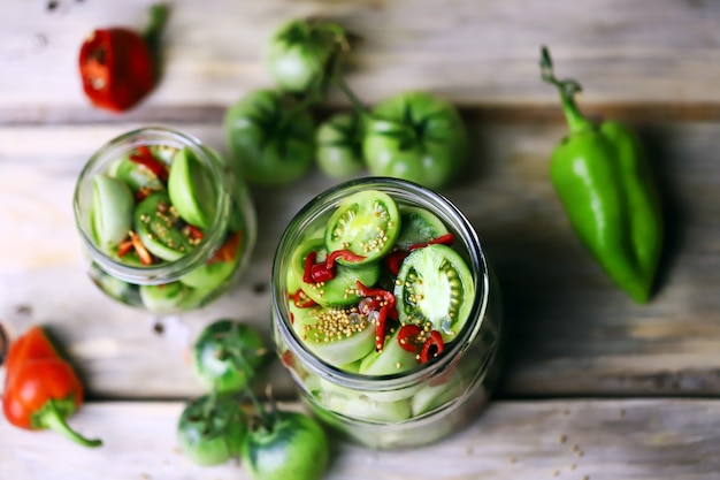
**Determine the physical width of the whole green tomato at [415, 139].
1: 5.3 centimeters 2: 33.2 centimeters 3: 18.0 centimeters 4: 9.7 centimeters**
1

**How long is the long green pepper at [607, 192]?
1: 24.1 centimeters 2: 14.0 centimeters**
2

**Give me the range from the camera to the long green pepper at [607, 192].
1: 63.8 centimeters 2: 33.6 centimeters**
1

**Am I right that the second glass jar at [163, 221] is wider than 15 centimeters?
1: Yes 2: No**
2

**Wider than 8 centimeters? I mean the glass jar at [415, 387].
1: Yes 2: No**
1

**Estimate the sliced green tomato at [435, 290]'s real width, not how big it looks in the image.
1: 4.9 centimeters 2: 10.6 centimeters 3: 7.2 centimeters 4: 3.3 centimeters**
4

